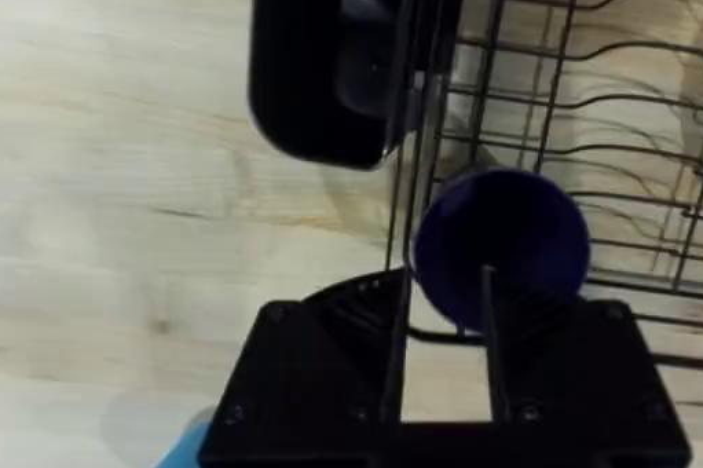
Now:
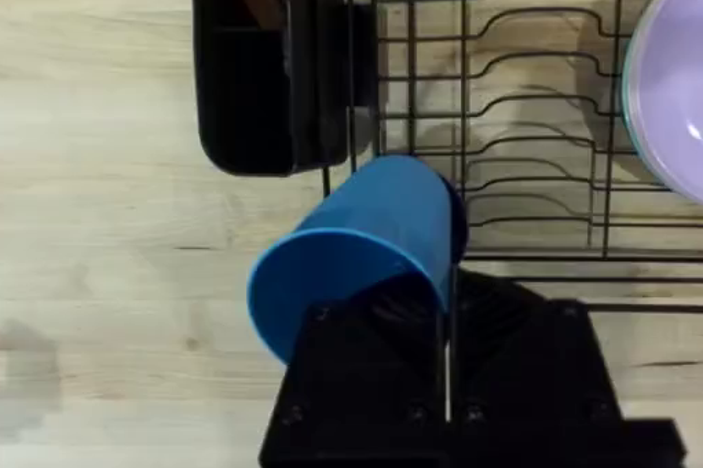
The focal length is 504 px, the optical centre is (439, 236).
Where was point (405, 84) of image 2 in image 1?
[481, 51]
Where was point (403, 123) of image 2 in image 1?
[471, 99]
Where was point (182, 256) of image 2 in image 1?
[163, 221]
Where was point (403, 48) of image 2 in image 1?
[490, 5]
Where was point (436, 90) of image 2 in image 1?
[519, 63]
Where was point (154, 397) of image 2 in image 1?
[108, 383]
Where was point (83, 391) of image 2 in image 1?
[12, 368]
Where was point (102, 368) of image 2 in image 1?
[41, 343]
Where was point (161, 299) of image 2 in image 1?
[129, 270]
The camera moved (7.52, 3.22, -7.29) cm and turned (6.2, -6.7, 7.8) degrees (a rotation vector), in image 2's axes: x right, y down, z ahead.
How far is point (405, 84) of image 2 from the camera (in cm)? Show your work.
Same point in image 1: (481, 51)
Lens distortion: small
Corrected for the turn = (481, 51) rotated by (-6.2, 6.7, -7.8) degrees = (517, 101)
Disparity in x = 517 − 405 = 112 px
Pixels from centre = 517 − 439 = 78 px
Depth = (focal length × move right − pixels from centre × move ahead) / disparity = (504 × 7.52 − 78 × (-7.29)) / 112 = (3790.08 − (-568.62)) / 112 = 4358.7 / 112 = 38.9 cm
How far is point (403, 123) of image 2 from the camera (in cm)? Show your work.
Same point in image 1: (471, 99)
Lens distortion: small
Corrected for the turn = (471, 99) rotated by (-6.2, 6.7, -7.8) degrees = (514, 148)
Disparity in x = 514 − 403 = 111 px
Pixels from centre = 514 − 439 = 75 px
Depth = (focal length × move right − pixels from centre × move ahead) / disparity = (504 × 7.52 − 75 × (-7.29)) / 111 = (3790.08 − (-546.75)) / 111 = 4336.83 / 111 = 39.1 cm
